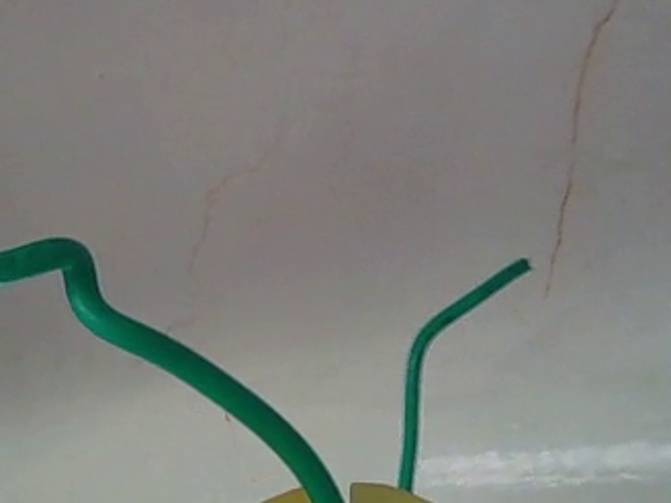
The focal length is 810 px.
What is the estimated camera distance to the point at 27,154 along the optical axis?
0.280 meters

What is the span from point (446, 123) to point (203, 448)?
0.492ft

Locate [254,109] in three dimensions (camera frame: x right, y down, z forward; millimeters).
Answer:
(-22, -39, 221)

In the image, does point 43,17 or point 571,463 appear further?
point 43,17

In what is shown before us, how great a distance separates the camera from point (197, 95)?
0.758 ft

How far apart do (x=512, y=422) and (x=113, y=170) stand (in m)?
0.146

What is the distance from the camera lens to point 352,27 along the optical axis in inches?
7.78

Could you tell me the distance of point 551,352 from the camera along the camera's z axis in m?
0.197

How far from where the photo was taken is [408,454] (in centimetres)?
23.1

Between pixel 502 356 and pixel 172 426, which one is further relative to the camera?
pixel 172 426

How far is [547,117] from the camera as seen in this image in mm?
179

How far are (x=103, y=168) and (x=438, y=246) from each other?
119 millimetres

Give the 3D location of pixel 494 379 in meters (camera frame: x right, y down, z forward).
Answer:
(0.041, 0.033, 0.208)

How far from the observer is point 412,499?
86mm

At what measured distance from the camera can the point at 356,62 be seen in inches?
7.87

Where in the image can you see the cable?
(158, 344)

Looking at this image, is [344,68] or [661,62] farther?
[344,68]

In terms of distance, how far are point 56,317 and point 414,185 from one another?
164mm
